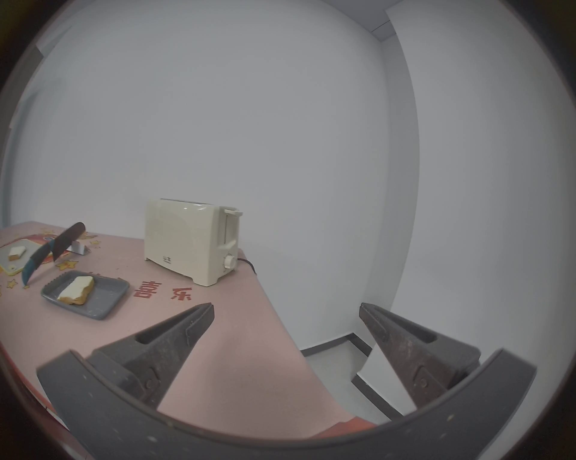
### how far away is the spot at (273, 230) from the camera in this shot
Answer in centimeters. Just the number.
63.4

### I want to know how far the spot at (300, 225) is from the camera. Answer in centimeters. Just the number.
64.6

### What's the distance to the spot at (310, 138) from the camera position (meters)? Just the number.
0.638

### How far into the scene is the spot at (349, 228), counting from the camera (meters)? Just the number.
0.675

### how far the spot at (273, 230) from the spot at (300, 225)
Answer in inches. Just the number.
4.4

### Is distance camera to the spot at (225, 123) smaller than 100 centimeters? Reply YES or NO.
YES.

